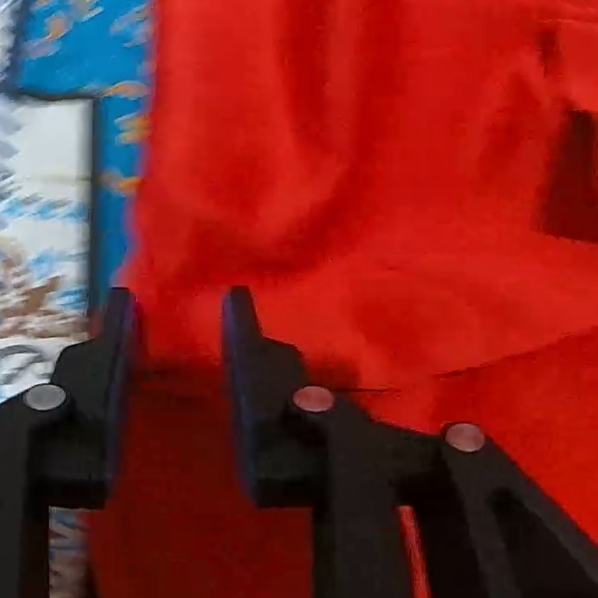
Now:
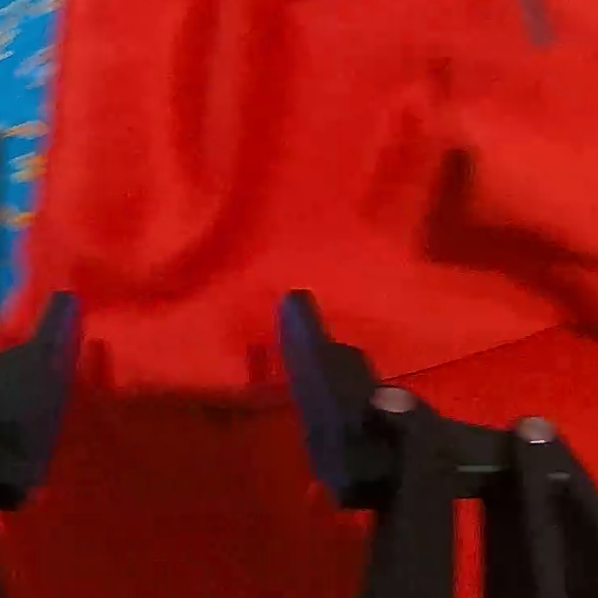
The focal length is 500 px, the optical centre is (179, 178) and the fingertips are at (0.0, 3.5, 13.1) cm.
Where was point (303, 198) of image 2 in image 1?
[418, 166]
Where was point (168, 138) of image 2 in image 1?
[277, 99]
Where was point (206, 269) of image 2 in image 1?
[325, 238]
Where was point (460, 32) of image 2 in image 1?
out of view
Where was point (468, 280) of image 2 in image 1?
[583, 252]
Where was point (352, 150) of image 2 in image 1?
[462, 116]
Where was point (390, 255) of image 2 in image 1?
[506, 225]
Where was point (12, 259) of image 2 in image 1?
[120, 227]
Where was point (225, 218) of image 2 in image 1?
[342, 184]
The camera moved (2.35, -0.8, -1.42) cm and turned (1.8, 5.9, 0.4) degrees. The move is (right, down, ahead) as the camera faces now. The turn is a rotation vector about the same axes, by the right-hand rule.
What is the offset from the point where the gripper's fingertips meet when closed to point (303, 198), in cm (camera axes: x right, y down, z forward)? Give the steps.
In image 1: (418, 166)
Lens distortion: too large to triangulate
Depth ≈ 19.6 cm
Right of the camera = (x - centre x) · depth / focal length = (303 - 179) · 19.6 / 500 = 4.9 cm
Down from the camera = (y - centre y) · depth / focal length = (198 - 178) · 19.6 / 500 = 0.8 cm
From the fingertips = (right, down, depth) - fingertips = (4.9, 0.8, 19.6) - (0.0, 3.5, 13.1) = (4.9, -2.7, 6.5) cm
If I closed now, would that point be between the fingertips? no
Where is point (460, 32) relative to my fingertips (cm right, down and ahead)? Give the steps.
In image 1: out of view, so can't triangulate
Depth ≈ 21.2 cm
Right of the camera ≈ 13.9 cm
Down from the camera ≈ -7.2 cm
From the fingertips = (right, down, depth) - fingertips = (13.9, -7.2, 21.2) - (0.0, 3.5, 13.1) = (13.9, -10.7, 8.1) cm
If I closed now, would that point be between the fingertips? no
